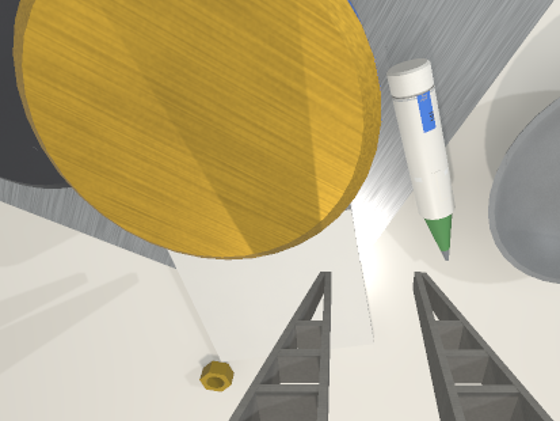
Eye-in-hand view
Prompt: How far forward must the end effector still travel before its fingertips come level with the nut (m)? Digits only.
Response: 0.089

Prompt: How much lateral travel brings the tool tip in line with the can at (201,94) (m)?
Response: 0.037 to the left

Prompt: What is the forward (approach-axis) distance from the jaw tips to the marker (m)? Digits only.
Response: 0.075

Prompt: how far up or down should you move the gripper, in its own frame, to line up on the nut (m)?
Response: 0.155 down

Prompt: Required end-effector translation to the tile (m)?
Response: 0.049 to the left, 0.085 down, 0.091 forward

Prompt: fingers -> the point at (209,319): lateral, vertical, depth (m)?
Response: 0.093 to the left, 0.109 down, 0.091 forward

Prompt: right of the claw: the nut? True or false?
Response: false

Prompt: Tell the distance of the fingers tips to the point at (3,200). (Unit: m) Digits only.
Response: 0.212

